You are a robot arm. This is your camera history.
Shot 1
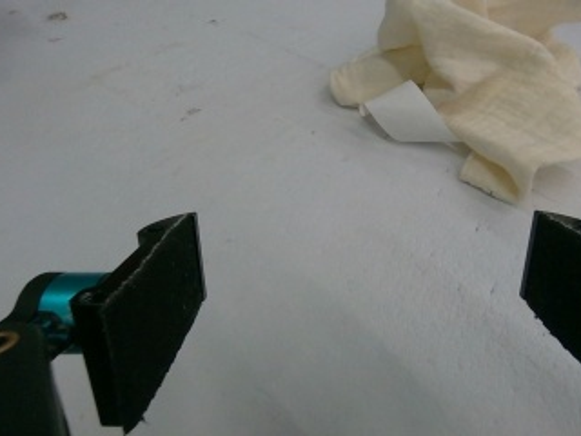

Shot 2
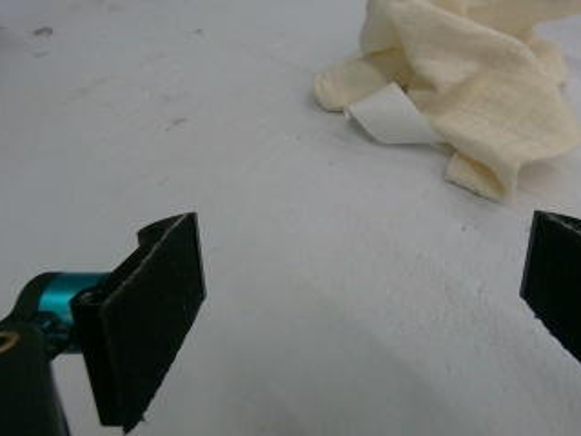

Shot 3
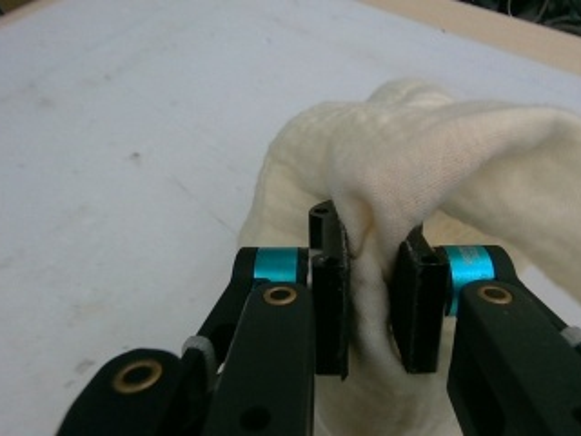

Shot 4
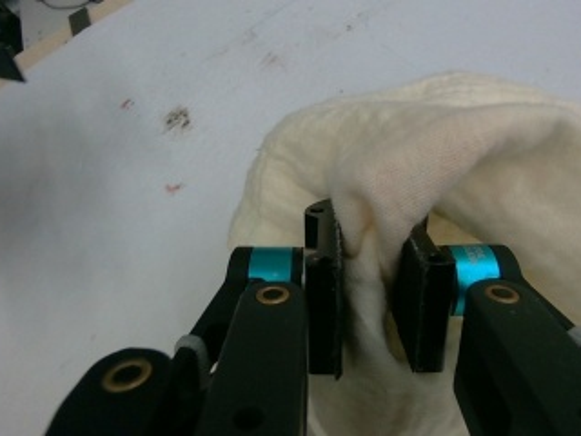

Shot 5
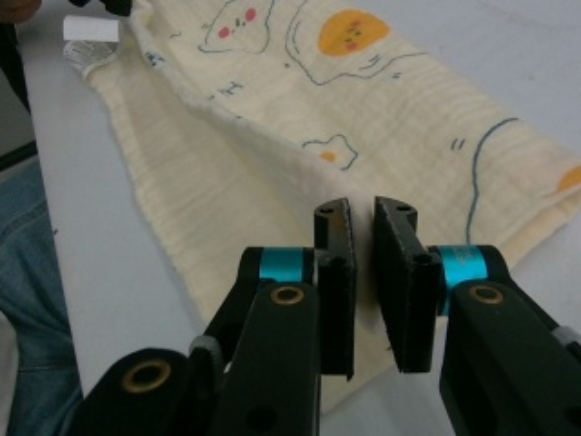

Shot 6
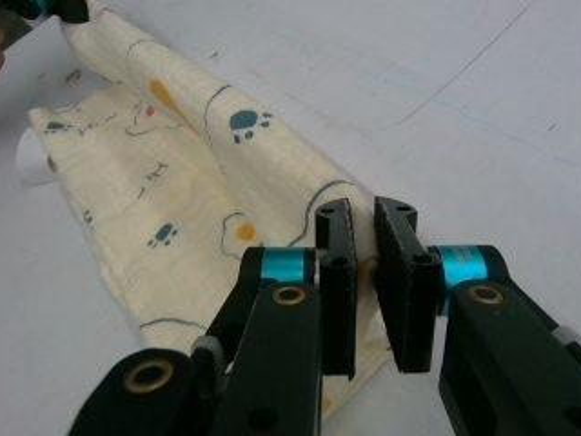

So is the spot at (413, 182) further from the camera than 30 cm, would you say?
No.
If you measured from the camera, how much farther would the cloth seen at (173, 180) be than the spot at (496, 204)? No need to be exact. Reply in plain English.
My estimate is 8 cm.
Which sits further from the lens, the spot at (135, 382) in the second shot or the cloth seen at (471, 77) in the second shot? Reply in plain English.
Probably the cloth seen at (471, 77) in the second shot.
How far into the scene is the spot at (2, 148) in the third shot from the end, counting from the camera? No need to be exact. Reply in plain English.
Around 31 cm.
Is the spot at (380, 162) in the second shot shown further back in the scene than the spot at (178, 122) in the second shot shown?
No.
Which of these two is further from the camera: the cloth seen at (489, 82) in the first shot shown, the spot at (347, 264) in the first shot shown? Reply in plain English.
The more distant is the cloth seen at (489, 82) in the first shot shown.
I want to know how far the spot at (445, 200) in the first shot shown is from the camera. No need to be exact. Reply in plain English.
19 cm from the camera.
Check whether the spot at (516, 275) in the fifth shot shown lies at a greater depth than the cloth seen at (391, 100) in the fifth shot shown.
No.
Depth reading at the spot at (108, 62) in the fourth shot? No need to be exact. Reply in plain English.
Maybe 32 cm.
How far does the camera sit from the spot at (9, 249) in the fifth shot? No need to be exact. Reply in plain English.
32 cm, roughly.
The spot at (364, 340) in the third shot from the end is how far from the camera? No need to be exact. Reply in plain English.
It's about 9 cm away.
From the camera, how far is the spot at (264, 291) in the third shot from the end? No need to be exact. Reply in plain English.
It's about 7 cm away.
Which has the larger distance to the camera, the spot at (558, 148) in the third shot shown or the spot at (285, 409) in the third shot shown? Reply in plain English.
Probably the spot at (558, 148) in the third shot shown.
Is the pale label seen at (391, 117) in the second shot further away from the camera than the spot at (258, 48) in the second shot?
No.
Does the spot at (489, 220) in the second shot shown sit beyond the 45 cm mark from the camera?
No.
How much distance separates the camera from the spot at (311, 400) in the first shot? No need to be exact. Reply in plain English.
That's 14 cm.
